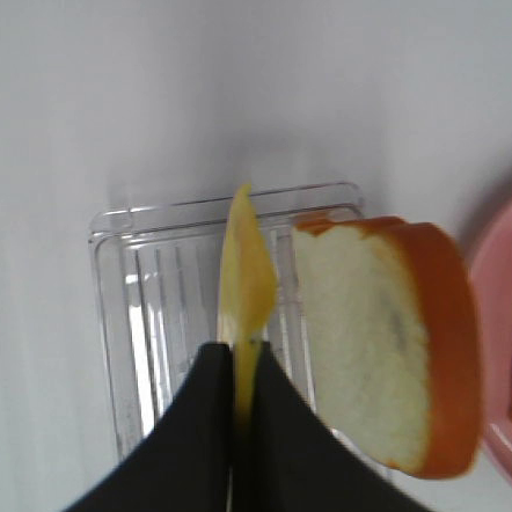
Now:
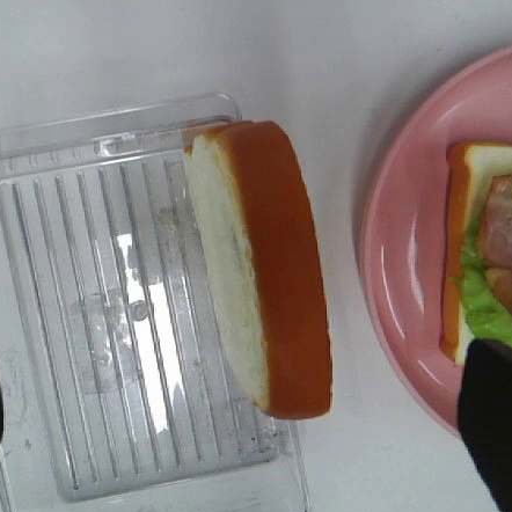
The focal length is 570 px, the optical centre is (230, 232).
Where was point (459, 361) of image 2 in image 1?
out of view
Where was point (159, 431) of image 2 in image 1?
hidden
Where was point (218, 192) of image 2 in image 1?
[373, 280]
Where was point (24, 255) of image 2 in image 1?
[141, 314]
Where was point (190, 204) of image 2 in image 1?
[295, 276]
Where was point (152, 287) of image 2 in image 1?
hidden
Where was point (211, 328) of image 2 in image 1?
[305, 390]
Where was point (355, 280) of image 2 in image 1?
hidden
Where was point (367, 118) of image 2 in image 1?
[452, 206]
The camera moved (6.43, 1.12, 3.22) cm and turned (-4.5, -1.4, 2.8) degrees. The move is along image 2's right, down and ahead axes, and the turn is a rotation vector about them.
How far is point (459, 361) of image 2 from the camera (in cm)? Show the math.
In image 1: out of view, so can't triangulate
Depth ≈ 28.1 cm
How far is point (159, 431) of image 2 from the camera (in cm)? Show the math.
In image 1: hidden, so can't triangulate
Depth ≈ 29.9 cm
